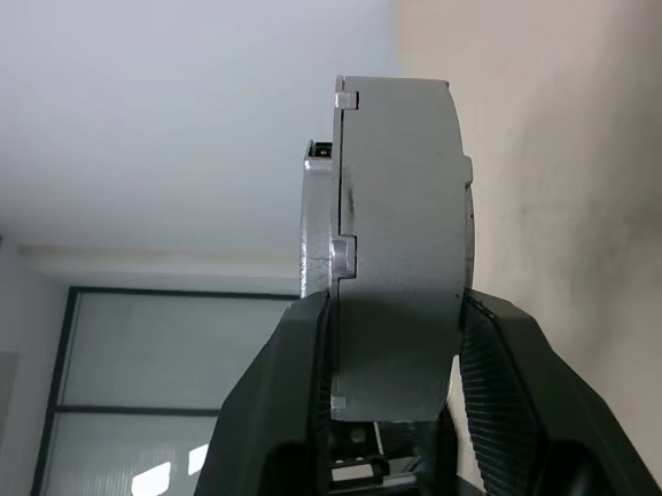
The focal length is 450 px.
Looking at this photo, what's the depth of the spot at pixel (320, 346)? Answer in a sentence. Answer: In this image, the depth of the spot at pixel (320, 346) is roughly 2.8 inches.
Looking at this photo, what's the depth of the spot at pixel (278, 338)? Answer in a sentence. Answer: In this image, the depth of the spot at pixel (278, 338) is roughly 2.9 inches.
Looking at this photo, what's the depth of the closed motor housing at (397, 247)? Answer in a sentence. Answer: In this image, the depth of the closed motor housing at (397, 247) is roughly 3.5 inches.
Looking at this photo, what's the depth of the spot at pixel (456, 350)? Answer in a sentence. Answer: In this image, the depth of the spot at pixel (456, 350) is roughly 3.7 inches.
Looking at this photo, what's the depth of the spot at pixel (301, 324)? Answer in a sentence. Answer: In this image, the depth of the spot at pixel (301, 324) is roughly 3.0 inches.
